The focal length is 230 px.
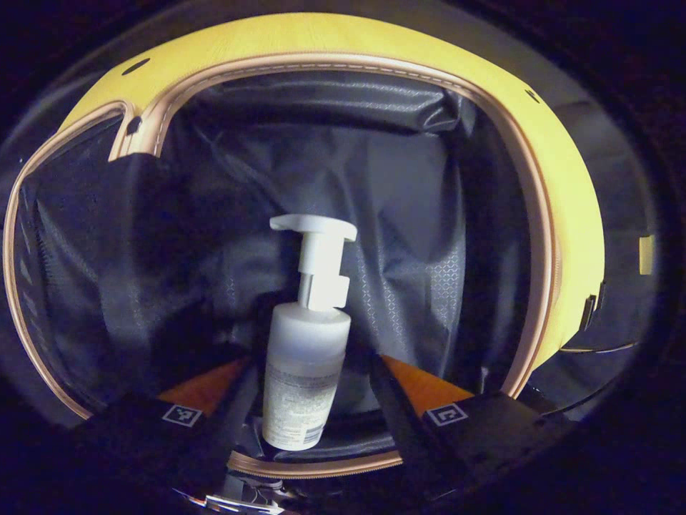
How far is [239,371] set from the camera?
0.102 metres

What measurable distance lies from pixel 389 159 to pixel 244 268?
0.425 feet

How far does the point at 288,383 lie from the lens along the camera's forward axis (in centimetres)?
10.1

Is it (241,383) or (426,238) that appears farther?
(426,238)

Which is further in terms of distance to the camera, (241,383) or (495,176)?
(495,176)

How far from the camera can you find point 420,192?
15.2 centimetres

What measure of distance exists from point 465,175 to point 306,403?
205 millimetres

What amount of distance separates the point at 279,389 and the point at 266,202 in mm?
126

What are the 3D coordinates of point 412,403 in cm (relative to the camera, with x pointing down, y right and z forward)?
(7.3, 3.3, 8.0)

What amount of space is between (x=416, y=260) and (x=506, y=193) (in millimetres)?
91

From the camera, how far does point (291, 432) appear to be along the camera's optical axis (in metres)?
0.099

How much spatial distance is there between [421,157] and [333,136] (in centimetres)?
6.7

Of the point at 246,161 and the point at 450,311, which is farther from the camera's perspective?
the point at 450,311

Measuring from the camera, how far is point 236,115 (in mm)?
119

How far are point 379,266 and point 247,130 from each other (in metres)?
0.142

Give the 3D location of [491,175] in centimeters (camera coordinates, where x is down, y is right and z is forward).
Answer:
(-6.9, 11.2, 13.5)

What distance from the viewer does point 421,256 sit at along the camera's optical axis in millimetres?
151

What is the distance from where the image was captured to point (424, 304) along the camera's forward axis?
0.151m

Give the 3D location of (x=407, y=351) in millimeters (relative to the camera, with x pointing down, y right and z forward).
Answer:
(77, 49, 152)

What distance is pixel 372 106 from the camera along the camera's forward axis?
5.17 inches

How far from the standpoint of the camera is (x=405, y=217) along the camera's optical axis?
15.0cm
